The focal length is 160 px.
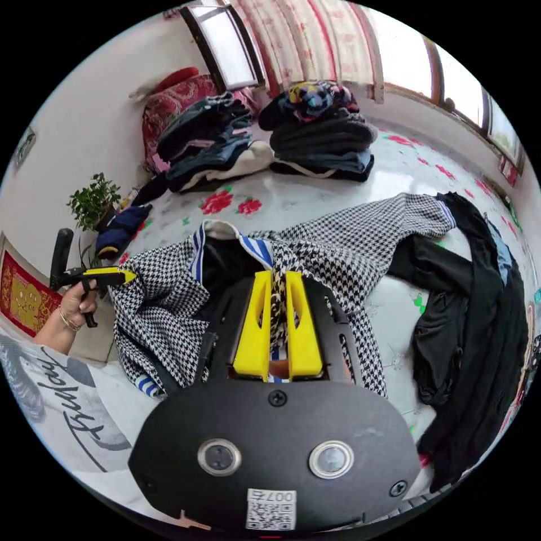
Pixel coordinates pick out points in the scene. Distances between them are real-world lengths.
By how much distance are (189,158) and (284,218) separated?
0.482 metres

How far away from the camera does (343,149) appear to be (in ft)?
1.172

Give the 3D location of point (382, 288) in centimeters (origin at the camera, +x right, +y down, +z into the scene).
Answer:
(22.8, 2.3, 27.0)

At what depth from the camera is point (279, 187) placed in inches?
18.78

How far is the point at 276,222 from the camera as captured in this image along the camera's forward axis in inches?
16.01

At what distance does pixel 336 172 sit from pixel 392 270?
0.379 metres

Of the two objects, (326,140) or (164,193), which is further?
(164,193)

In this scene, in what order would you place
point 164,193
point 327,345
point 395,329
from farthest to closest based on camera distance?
1. point 164,193
2. point 395,329
3. point 327,345

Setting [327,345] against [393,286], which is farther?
[393,286]

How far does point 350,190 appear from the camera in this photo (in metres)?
0.408

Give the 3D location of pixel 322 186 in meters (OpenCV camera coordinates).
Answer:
(0.169, -0.284, 0.439)

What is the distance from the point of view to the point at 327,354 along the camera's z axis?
6.2 cm

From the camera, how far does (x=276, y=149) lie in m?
0.460

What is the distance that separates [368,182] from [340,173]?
0.101 metres

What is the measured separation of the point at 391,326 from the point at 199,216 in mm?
626

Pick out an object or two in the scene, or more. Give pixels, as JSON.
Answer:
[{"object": "checkered jacket", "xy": [349, 248]}, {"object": "black garments", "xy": [473, 316]}]

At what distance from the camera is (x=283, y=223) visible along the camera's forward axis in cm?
39.9

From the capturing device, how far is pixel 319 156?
16.48 inches
